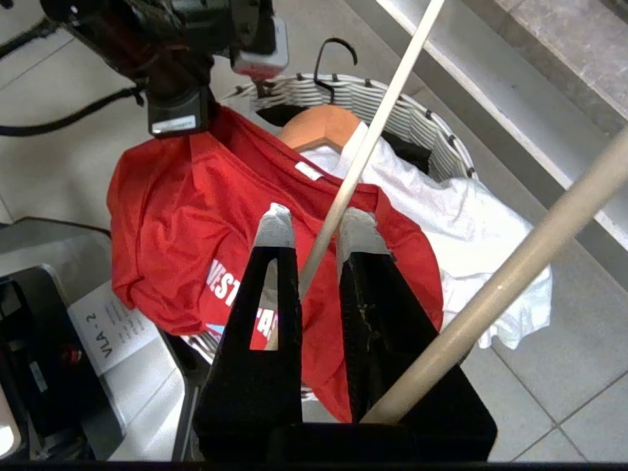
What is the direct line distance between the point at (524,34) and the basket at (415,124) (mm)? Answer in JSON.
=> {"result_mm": 219}
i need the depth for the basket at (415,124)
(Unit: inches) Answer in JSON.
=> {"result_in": 19.3}
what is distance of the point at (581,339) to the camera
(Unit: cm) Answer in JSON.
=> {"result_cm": 71.7}
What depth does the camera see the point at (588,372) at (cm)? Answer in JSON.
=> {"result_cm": 70.5}
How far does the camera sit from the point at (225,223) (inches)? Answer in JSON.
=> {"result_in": 16.6}
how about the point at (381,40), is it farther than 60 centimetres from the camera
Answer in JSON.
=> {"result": true}
